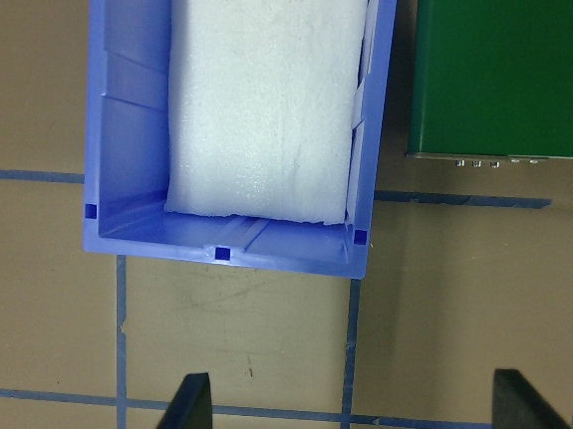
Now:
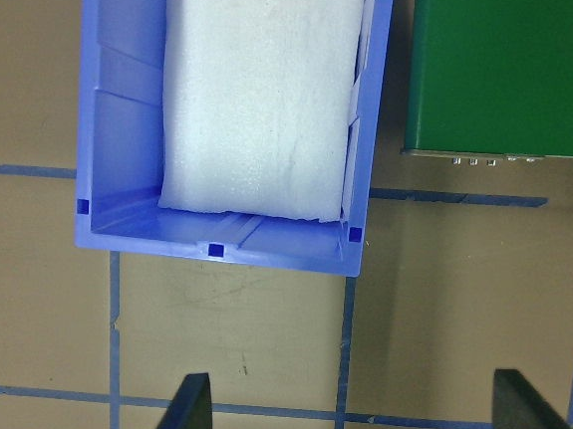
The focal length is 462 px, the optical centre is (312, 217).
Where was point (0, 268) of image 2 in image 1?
[8, 272]
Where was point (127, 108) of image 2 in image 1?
[133, 114]
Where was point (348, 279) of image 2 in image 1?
[353, 281]
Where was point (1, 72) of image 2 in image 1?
[8, 78]
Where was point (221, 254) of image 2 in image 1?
[228, 257]
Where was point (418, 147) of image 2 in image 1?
[421, 150]
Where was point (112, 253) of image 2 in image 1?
[118, 257]
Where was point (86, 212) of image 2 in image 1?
[93, 217]
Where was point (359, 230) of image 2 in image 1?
[364, 232]
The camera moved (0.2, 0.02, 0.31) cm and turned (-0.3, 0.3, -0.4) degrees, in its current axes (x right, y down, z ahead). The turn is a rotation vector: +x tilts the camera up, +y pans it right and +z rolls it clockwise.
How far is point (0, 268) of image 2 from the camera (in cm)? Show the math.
Match in image 1: (8, 272)
Lens distortion: small
Without the rotation = (8, 272) rotated by (0.3, -0.3, 0.4) degrees = (4, 268)
Parallax in x = 4 - 0 = 4 px, too small to triangulate
Depth by eye ≈ 47.2 cm
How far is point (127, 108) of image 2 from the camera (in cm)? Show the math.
Match in image 1: (133, 114)
Lens distortion: small
Without the rotation = (133, 114) rotated by (0.3, -0.3, 0.4) degrees = (131, 110)
Parallax in x = 131 - 127 = 4 px, too small to triangulate
Depth by eye ≈ 35.4 cm
